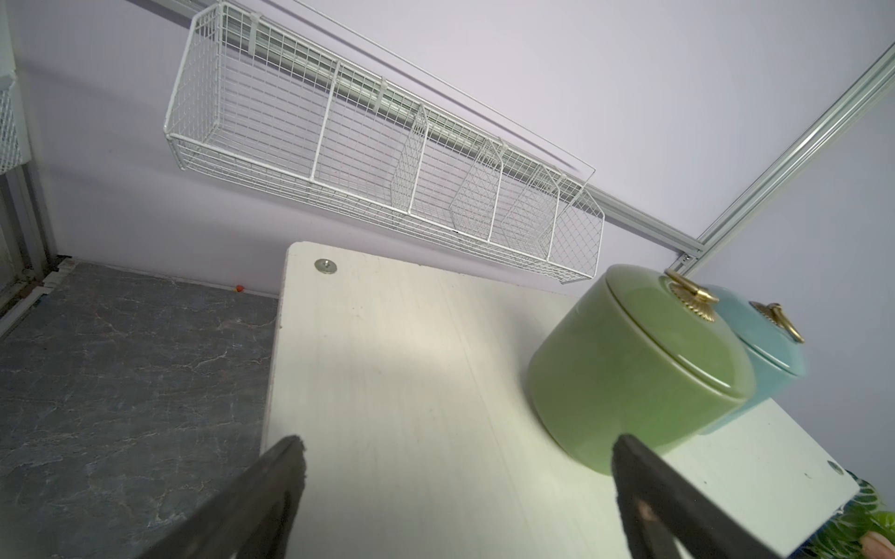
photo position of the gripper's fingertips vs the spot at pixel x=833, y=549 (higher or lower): higher
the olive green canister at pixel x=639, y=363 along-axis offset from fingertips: 4 centimeters
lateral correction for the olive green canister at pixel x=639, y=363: right: 8 centimeters
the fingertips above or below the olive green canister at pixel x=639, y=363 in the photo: below
